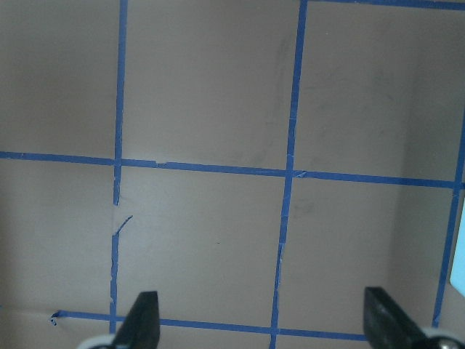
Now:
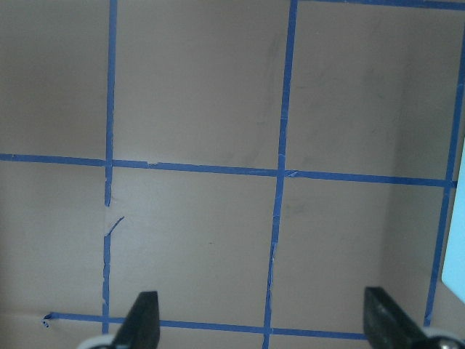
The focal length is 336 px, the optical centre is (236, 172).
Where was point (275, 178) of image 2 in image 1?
[283, 178]
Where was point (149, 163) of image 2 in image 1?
[157, 163]
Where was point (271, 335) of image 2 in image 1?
[278, 335]
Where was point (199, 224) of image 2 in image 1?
[207, 224]
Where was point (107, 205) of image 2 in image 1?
[116, 204]
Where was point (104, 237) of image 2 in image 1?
[113, 236]
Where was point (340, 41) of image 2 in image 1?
[350, 41]
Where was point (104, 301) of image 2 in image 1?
[111, 300]
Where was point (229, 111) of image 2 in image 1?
[238, 111]
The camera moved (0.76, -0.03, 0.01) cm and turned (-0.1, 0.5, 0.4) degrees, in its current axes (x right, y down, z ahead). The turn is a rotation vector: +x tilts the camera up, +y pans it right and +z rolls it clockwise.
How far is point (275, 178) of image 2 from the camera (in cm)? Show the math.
Match in image 1: (283, 178)
Lens distortion: small
With the camera's turn undone = (283, 178) rotated by (0.1, -0.5, -0.4) degrees = (280, 177)
Shift in x = 280 − 275 = 5 px, too small to triangulate
Estimated depth ≈ 48.3 cm
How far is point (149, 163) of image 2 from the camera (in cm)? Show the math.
Match in image 1: (157, 163)
Lens distortion: small
With the camera's turn undone = (157, 163) rotated by (0.1, -0.5, -0.4) degrees = (154, 163)
Shift in x = 154 − 149 = 5 px, too small to triangulate
Estimated depth ≈ 48.4 cm
